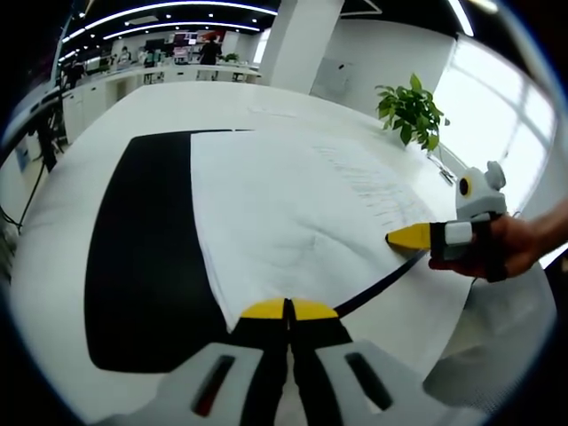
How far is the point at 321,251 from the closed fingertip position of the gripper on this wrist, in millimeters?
57

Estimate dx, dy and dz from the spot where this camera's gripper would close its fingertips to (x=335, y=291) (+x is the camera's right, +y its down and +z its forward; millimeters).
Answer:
(35, 3, 19)

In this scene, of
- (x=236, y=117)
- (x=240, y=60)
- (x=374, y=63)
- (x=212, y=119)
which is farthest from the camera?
(x=240, y=60)

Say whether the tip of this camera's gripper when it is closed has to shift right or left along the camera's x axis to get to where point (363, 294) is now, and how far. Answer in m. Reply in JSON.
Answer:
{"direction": "right", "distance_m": 0.063}

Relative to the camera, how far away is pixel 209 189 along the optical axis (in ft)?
0.59

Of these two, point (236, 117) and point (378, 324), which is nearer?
point (378, 324)

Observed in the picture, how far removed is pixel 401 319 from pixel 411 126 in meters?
0.83

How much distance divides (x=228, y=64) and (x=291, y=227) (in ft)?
17.23

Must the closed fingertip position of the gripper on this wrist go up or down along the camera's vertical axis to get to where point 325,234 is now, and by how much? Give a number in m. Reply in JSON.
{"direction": "up", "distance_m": 0.038}

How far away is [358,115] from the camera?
1002 millimetres

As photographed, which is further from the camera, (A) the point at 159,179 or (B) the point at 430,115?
(B) the point at 430,115

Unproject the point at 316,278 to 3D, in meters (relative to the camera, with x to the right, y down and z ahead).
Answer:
(0.024, 0.051, 0.139)

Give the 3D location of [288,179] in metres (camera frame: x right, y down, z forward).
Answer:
(0.003, -0.040, 0.225)

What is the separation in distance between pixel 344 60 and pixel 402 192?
342.7 centimetres

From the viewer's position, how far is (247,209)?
0.17 m

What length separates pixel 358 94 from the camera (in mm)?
2389

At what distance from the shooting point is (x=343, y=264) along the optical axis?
6.03 inches

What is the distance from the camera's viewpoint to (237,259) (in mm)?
134

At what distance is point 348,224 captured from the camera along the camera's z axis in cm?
19.3

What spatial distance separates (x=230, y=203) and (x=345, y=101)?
3.27m

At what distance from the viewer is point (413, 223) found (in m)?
0.23

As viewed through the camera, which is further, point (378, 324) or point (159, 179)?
point (159, 179)

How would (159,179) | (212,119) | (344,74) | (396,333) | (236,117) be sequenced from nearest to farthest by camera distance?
(396,333) → (159,179) → (212,119) → (236,117) → (344,74)

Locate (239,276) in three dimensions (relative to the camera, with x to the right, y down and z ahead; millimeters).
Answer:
(-33, 45, 124)

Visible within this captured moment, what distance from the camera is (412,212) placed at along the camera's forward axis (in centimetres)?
25.8

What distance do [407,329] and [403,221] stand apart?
15.4 centimetres

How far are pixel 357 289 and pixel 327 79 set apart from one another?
369.7cm
